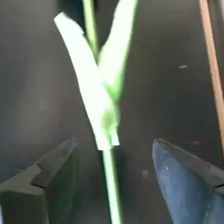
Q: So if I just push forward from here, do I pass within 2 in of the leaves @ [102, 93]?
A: yes
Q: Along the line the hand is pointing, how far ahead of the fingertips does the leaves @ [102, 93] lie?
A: 0.027 m.
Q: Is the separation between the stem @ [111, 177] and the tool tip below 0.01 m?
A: no
